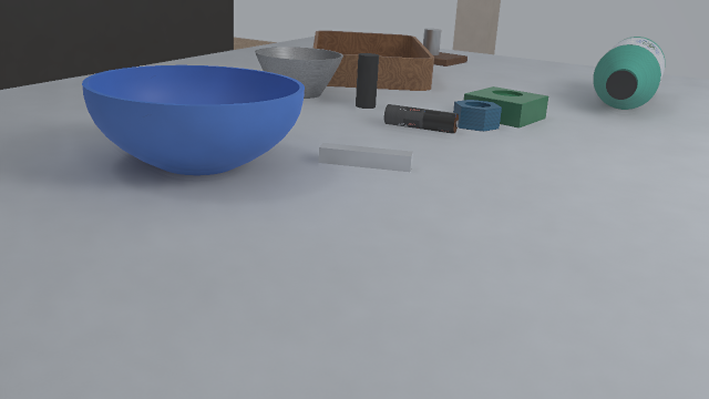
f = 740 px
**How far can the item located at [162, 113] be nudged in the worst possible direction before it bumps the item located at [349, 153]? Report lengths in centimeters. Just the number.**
2.8

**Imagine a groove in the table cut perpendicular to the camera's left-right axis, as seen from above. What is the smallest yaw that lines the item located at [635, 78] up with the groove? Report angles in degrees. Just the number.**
23

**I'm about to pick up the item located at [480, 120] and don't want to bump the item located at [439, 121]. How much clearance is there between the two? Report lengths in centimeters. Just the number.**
1.3

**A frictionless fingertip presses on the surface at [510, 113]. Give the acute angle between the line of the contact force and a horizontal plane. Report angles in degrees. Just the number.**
0

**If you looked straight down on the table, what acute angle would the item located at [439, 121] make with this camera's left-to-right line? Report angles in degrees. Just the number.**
21

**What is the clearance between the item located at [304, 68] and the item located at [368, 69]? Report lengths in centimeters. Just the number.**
2.8

